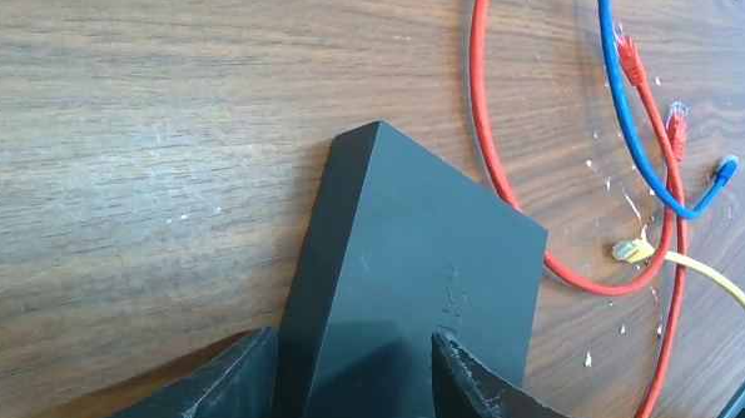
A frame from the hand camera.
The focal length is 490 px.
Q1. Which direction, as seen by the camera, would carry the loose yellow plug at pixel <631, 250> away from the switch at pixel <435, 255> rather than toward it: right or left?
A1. Right

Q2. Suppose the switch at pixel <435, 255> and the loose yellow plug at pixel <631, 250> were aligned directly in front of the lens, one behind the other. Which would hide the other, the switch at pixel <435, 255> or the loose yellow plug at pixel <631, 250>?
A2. The switch

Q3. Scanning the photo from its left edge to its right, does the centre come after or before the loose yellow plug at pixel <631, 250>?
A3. Before

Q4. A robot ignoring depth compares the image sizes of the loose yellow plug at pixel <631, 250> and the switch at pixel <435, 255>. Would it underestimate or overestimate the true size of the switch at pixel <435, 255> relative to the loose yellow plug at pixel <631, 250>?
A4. Overestimate

